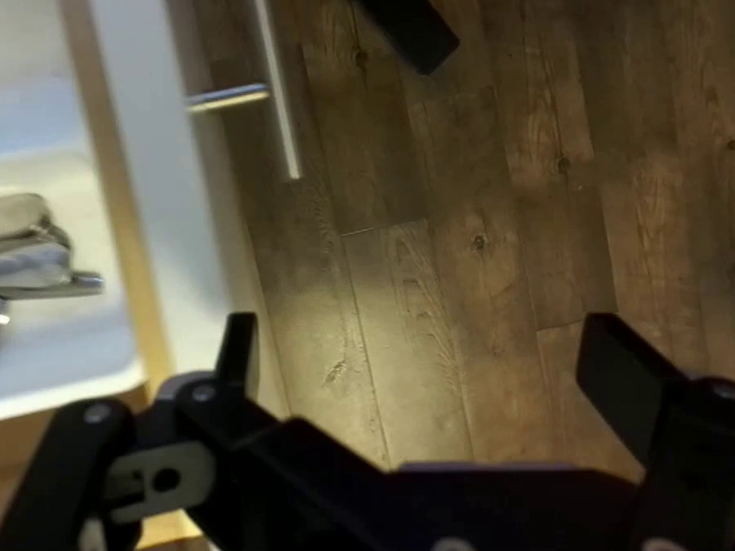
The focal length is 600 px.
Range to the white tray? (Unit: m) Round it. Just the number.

0.25

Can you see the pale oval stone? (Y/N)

N

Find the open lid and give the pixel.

no open lid in this image

